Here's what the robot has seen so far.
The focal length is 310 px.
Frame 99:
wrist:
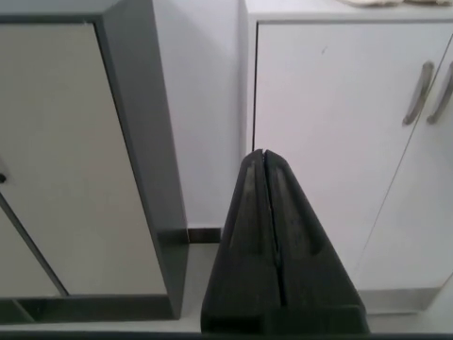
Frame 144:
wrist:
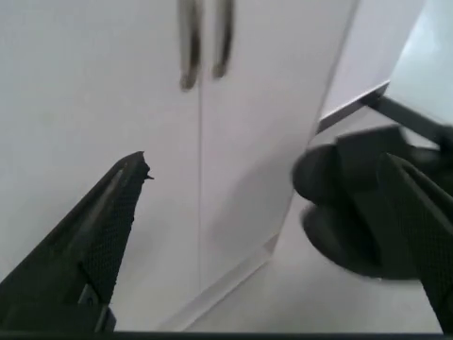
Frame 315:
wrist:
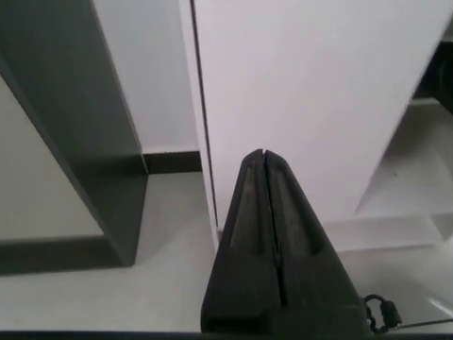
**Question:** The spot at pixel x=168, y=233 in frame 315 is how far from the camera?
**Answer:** The estimated depth of the spot at pixel x=168, y=233 in frame 315 from the camera is 28.1 in.

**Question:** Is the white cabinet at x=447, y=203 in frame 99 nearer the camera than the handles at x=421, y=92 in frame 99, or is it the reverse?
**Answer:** For the white cabinet at x=447, y=203 in frame 99 versus the handles at x=421, y=92 in frame 99, closer to the camera is the handles.

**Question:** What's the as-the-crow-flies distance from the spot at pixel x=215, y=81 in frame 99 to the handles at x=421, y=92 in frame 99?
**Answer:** Straight-line distance, the spot at pixel x=215, y=81 in frame 99 to the handles at x=421, y=92 in frame 99: 16.6 in.

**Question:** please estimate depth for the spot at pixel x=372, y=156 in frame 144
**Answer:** The camera is separated from the spot at pixel x=372, y=156 in frame 144 by 12.5 in.

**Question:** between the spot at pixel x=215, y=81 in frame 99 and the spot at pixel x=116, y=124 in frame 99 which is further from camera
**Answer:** Out of the spot at pixel x=215, y=81 in frame 99 and the spot at pixel x=116, y=124 in frame 99, the one further from the camera is the spot at pixel x=215, y=81 in frame 99.

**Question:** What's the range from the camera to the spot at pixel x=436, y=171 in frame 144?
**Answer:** Relative to the camera, the spot at pixel x=436, y=171 in frame 144 sits at a depth of 11.8 in.

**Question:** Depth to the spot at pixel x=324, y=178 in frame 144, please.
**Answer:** The image puts the spot at pixel x=324, y=178 in frame 144 at a depth of 13.6 in.

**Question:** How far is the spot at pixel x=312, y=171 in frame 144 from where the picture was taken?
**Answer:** The image puts the spot at pixel x=312, y=171 in frame 144 at a depth of 13.9 in.

